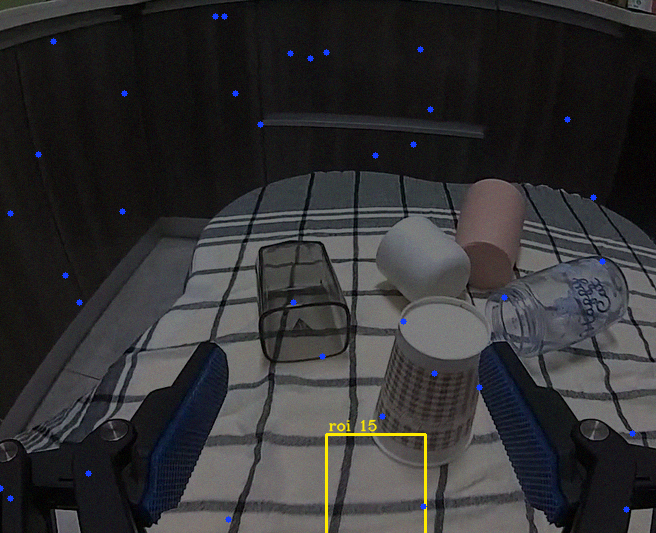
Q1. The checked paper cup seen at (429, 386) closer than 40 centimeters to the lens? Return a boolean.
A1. true

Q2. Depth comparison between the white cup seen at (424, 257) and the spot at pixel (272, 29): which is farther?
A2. spot at pixel (272, 29)

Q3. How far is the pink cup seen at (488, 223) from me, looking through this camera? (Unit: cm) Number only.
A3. 37.4

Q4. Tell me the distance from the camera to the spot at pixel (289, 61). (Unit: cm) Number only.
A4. 95.7

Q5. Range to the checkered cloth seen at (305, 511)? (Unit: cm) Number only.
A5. 21.7

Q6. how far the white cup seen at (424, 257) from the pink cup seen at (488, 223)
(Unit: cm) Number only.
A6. 8.9

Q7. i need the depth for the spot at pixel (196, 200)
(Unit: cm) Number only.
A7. 124.7

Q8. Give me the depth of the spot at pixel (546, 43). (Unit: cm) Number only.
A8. 81.0

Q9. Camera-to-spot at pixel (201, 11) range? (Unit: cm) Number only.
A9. 89.6

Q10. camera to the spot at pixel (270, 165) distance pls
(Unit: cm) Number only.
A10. 114.1

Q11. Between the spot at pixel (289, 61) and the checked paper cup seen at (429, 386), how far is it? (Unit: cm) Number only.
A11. 96.1

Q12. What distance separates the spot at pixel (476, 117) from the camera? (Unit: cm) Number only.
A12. 96.6

